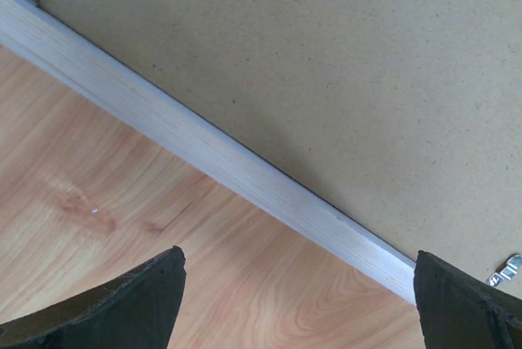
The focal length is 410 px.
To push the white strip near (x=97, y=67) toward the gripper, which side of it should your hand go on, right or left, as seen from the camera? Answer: left
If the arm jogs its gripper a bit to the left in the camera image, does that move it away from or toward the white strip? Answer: toward
